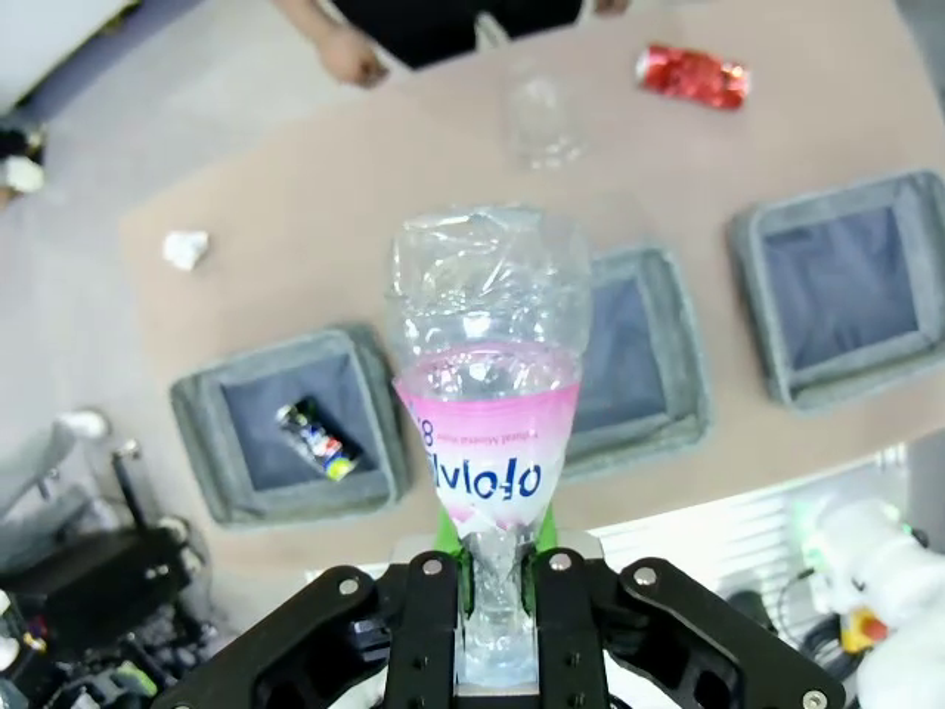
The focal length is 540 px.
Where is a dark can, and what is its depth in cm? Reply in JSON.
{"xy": [332, 457], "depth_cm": 63.9}
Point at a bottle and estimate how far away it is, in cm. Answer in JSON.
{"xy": [490, 281], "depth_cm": 10.1}
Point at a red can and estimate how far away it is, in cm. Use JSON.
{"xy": [690, 74], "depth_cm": 49.8}
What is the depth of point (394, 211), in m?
0.63
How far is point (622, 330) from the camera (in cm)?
59.0
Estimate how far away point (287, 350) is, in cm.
62.0
